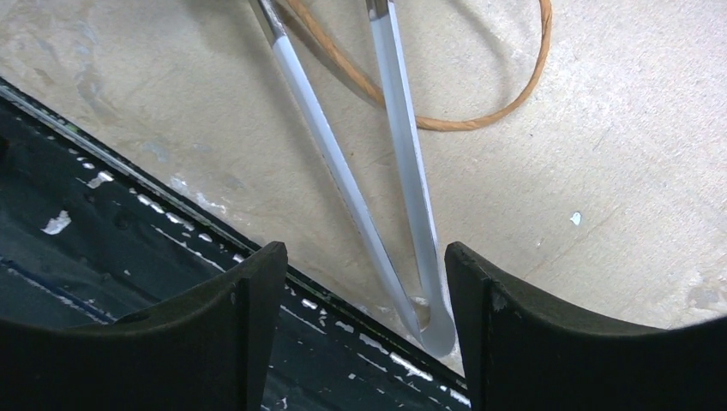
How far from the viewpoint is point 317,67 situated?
162 millimetres

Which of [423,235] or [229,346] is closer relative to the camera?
[229,346]

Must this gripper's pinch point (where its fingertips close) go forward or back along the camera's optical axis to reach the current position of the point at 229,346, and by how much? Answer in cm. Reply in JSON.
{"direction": "back", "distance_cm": 6.3}

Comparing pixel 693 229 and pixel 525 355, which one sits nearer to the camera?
pixel 525 355

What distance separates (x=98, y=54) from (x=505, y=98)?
0.590 ft

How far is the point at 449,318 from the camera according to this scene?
18.2cm

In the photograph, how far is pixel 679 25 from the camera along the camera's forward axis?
0.162 meters

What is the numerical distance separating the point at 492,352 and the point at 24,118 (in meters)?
0.209

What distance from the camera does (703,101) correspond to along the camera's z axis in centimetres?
16.8

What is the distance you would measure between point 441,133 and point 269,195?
0.274ft

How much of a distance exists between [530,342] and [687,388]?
3.2cm

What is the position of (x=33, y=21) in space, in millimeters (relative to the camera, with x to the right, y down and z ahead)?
(-143, -80, 156)

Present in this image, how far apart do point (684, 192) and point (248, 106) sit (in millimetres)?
209

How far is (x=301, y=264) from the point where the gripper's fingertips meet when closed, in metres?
0.043

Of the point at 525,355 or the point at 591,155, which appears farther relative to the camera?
the point at 591,155

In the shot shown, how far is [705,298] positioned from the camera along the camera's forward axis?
0.604ft

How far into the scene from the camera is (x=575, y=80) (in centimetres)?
16.5

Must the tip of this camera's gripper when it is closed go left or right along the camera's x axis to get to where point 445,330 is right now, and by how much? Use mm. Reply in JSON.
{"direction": "right", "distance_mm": 39}

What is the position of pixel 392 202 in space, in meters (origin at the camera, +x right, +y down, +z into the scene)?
(0.010, -0.004, 0.173)

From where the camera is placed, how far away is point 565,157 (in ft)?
0.560

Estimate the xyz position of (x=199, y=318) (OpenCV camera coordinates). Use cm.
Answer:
(-3.4, 2.2, 7.4)

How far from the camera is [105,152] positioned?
0.541ft

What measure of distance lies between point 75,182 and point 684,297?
0.297 m

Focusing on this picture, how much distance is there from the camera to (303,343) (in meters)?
0.180

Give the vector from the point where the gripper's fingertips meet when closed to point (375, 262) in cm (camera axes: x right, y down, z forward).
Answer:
(0.4, 0.9, 2.8)

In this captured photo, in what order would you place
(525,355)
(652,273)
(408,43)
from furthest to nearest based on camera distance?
(652,273) > (408,43) > (525,355)

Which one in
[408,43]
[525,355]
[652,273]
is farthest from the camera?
[652,273]
